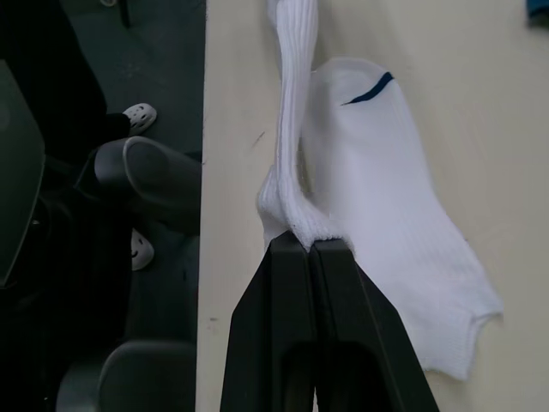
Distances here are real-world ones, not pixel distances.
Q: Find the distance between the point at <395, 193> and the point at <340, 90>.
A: 9.6 centimeters.
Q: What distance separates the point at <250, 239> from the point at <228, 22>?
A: 21.8 centimeters.
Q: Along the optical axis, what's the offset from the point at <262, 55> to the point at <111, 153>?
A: 9.2 centimeters.
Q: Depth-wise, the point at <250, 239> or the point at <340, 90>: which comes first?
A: The point at <250, 239>.
